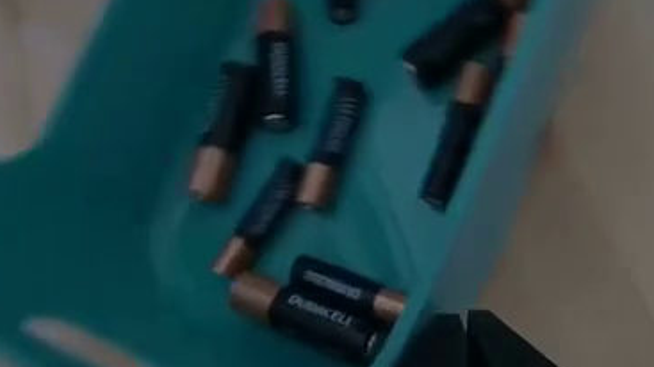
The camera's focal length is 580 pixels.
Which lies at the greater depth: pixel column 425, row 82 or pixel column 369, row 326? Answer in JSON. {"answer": "pixel column 425, row 82"}
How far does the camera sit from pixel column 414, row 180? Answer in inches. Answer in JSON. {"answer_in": 7}
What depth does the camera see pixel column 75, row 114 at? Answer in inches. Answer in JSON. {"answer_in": 8}
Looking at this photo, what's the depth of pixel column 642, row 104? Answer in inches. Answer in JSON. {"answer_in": 6}
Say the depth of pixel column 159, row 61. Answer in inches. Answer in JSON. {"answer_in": 8}
